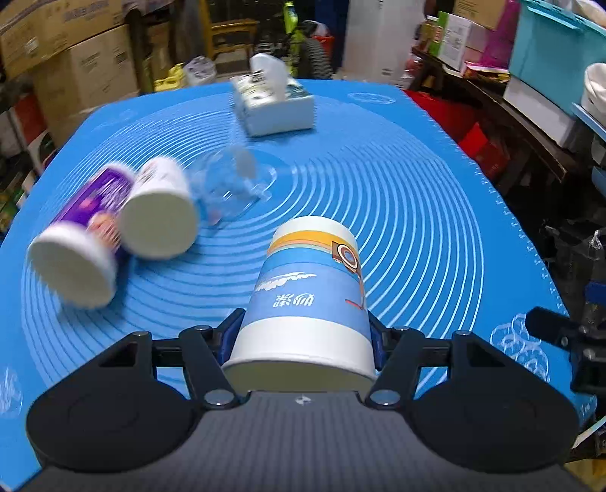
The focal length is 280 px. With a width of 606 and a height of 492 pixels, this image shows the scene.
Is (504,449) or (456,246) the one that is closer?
(504,449)

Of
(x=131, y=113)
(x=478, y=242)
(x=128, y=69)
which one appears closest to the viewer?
(x=478, y=242)

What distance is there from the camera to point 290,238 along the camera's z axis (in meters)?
0.132

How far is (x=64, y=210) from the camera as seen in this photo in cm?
15.3

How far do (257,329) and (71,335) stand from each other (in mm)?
193

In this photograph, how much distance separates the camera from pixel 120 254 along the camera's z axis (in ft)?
0.618

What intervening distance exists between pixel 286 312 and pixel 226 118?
0.370 metres

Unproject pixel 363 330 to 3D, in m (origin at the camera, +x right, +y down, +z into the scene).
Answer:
(0.023, 0.031, 0.101)

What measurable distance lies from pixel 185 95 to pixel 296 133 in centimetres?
27.2

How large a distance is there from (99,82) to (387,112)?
3.212 ft

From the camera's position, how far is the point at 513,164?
0.562 meters

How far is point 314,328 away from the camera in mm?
91

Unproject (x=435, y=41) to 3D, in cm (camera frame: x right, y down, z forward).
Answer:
(51.7, -81.0, 79.3)

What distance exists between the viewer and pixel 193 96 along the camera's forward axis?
17.30 inches

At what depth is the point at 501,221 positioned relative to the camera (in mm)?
274

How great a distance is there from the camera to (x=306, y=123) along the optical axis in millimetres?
351

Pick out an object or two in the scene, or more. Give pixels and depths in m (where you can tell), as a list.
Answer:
- purple cup (83, 231): 0.149 m
- tissue box (272, 102): 0.310 m
- blue mat (398, 212): 0.269 m
- clear glass cup (231, 181)
- white cup (158, 212): 0.188 m

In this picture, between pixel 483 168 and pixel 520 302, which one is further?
pixel 483 168
